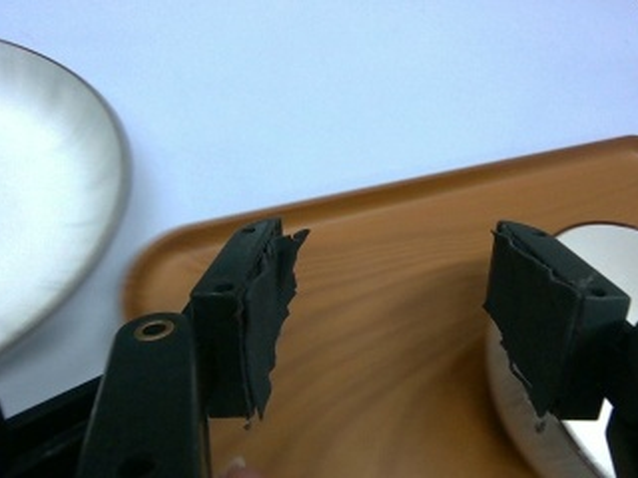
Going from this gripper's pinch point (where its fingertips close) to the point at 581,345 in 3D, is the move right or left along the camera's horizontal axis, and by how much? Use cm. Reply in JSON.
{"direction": "right", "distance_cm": 2.7}

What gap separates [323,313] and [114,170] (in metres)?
0.110

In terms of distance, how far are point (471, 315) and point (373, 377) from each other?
0.200 ft

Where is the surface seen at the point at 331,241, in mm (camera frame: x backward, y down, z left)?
(-217, 1, -7)

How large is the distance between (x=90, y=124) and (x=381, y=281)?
0.507ft

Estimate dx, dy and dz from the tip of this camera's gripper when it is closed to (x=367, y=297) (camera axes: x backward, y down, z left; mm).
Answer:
(-91, 20, -6)

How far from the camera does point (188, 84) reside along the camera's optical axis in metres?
0.266

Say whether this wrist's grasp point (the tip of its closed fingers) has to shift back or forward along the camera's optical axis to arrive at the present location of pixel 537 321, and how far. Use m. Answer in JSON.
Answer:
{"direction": "back", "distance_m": 0.032}

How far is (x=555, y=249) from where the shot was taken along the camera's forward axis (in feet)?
0.278

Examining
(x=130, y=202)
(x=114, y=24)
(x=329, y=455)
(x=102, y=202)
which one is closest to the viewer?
(x=329, y=455)

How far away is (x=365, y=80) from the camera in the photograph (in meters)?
0.301

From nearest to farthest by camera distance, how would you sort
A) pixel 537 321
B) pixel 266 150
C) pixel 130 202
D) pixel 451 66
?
pixel 537 321 < pixel 130 202 < pixel 266 150 < pixel 451 66

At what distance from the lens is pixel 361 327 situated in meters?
0.195

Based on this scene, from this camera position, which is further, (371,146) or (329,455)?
(371,146)

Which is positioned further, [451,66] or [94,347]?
[451,66]

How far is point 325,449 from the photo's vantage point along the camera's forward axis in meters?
0.166

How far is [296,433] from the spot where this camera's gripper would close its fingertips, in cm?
9.0

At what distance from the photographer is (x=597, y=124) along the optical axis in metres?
0.328

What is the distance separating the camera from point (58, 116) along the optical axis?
21.3 cm

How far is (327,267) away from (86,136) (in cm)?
12.7

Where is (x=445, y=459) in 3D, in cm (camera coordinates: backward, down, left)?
(-17.0, 8.9, -5.1)

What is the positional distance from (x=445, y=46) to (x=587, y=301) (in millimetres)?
331

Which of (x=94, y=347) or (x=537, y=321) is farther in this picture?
(x=94, y=347)

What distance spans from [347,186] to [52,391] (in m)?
0.163

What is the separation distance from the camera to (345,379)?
0.181 meters

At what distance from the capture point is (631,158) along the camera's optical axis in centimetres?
30.5

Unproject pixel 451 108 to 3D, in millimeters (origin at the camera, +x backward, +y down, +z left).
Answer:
(-302, -93, -95)
